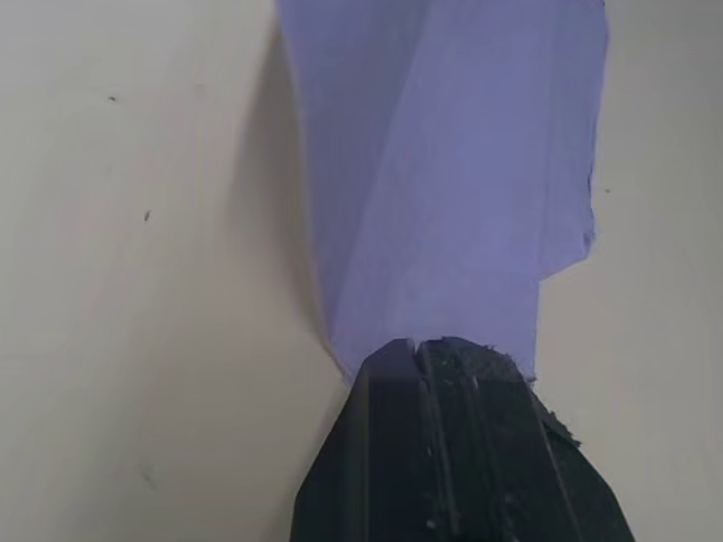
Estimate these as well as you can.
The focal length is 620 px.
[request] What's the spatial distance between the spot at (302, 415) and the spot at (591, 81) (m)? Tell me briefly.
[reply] The estimated distance from the spot at (591, 81) to the spot at (302, 415) is 0.097 meters.
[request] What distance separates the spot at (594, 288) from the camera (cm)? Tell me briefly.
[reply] The depth of the spot at (594, 288) is 11.0 centimeters.
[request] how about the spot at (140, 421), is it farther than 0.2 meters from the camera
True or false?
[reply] False.
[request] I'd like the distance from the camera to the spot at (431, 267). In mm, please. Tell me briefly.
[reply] The spot at (431, 267) sits 105 millimeters from the camera.
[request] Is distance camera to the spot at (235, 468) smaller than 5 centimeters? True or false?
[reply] False.
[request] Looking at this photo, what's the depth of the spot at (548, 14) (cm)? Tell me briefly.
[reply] Seen from the camera, the spot at (548, 14) lies at a depth of 13.5 centimeters.
